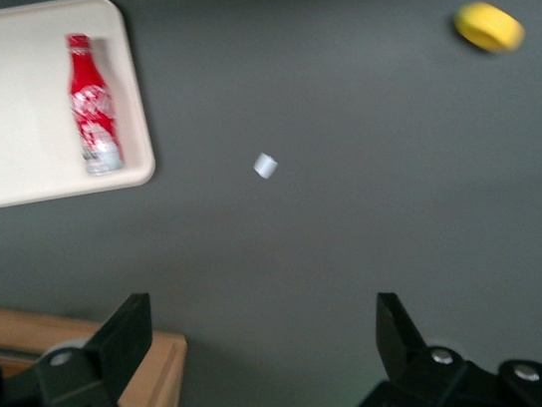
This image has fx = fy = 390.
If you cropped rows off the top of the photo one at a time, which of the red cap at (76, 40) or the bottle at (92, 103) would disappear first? the red cap
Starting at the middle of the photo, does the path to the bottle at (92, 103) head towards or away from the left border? towards
